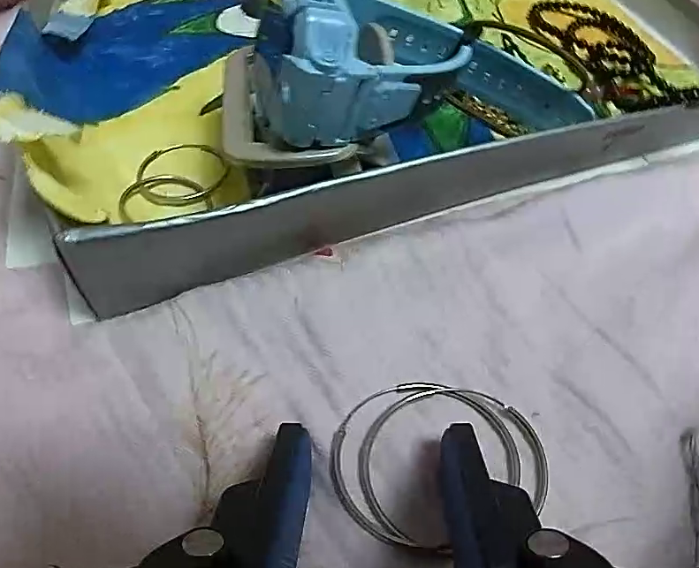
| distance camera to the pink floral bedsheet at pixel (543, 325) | 14.7 cm |
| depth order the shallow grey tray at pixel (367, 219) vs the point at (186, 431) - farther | the shallow grey tray at pixel (367, 219) |
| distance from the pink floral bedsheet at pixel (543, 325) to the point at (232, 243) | 8.8 cm |
